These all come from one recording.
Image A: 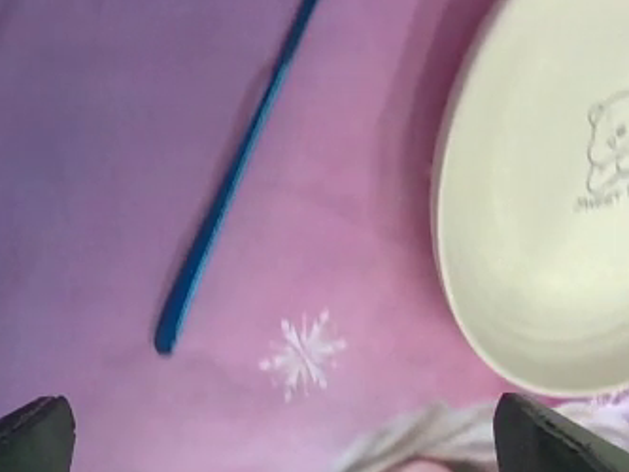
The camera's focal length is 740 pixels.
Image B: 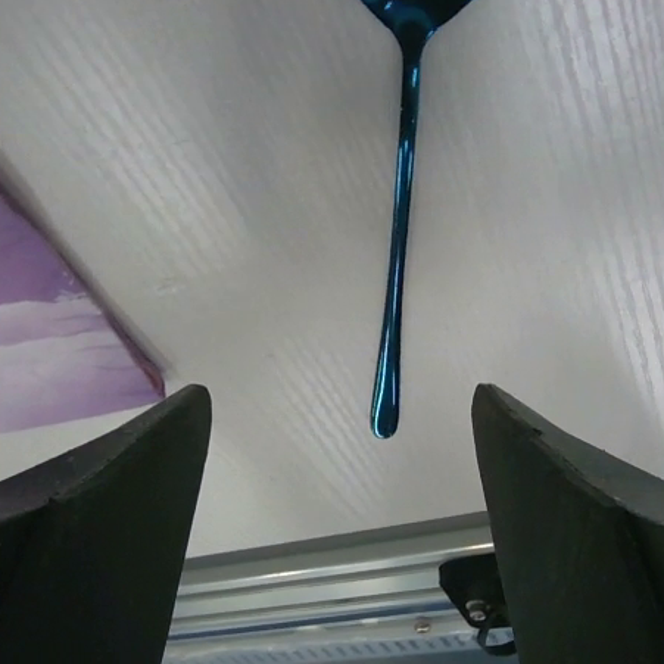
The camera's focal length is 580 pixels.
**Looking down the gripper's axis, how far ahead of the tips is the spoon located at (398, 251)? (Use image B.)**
Approximately 50 millimeters.

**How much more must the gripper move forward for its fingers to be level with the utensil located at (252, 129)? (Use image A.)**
110 millimeters ahead.

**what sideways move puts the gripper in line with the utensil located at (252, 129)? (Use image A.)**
For the utensil located at (252, 129): 9 millimeters left.

